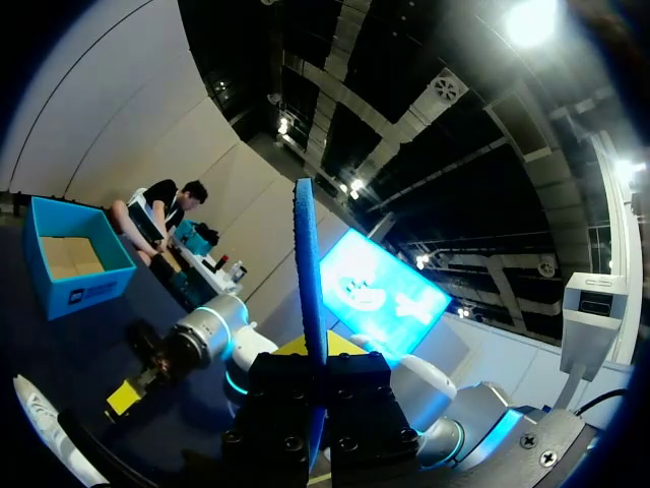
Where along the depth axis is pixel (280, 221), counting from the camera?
222 cm
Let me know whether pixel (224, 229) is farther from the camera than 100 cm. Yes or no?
Yes
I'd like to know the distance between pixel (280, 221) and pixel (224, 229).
65 cm
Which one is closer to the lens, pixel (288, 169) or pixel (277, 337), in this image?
Pixel (277, 337)
